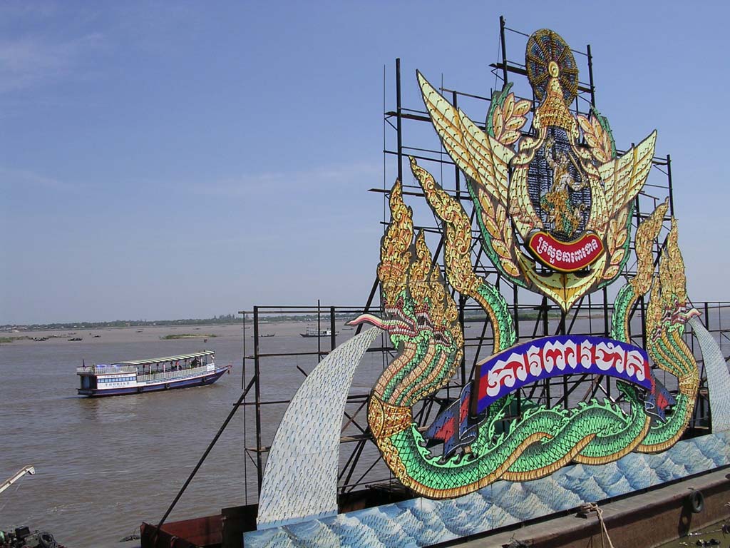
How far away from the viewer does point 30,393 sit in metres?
42.2

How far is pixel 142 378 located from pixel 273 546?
36.2 meters

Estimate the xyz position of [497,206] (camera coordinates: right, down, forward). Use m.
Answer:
(2.19, -1.11, 12.06)

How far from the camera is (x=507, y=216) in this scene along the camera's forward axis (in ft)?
39.9

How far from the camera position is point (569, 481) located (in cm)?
1273

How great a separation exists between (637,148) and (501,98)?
3.98m

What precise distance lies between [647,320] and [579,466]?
353 centimetres

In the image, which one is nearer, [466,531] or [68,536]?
[466,531]

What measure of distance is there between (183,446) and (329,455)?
17.3 meters

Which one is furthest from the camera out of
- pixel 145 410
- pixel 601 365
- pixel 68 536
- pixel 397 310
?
pixel 145 410

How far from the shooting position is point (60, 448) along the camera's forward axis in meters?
26.0

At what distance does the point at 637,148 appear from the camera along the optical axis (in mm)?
14531

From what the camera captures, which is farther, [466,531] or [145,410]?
[145,410]

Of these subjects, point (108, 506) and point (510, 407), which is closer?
point (510, 407)

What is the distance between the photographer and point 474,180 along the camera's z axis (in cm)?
1182

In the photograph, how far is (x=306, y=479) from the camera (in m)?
9.63

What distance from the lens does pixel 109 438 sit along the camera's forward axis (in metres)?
27.8

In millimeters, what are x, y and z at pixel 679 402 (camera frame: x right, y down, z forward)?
(6435, 2637, 14938)

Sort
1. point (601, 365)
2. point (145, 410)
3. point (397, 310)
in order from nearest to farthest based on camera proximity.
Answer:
point (397, 310) → point (601, 365) → point (145, 410)

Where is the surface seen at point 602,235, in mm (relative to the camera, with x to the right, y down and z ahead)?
(4421, -722, 13555)

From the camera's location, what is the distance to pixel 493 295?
11.9 m

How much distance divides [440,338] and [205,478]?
1244 centimetres

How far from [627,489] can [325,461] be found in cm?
699
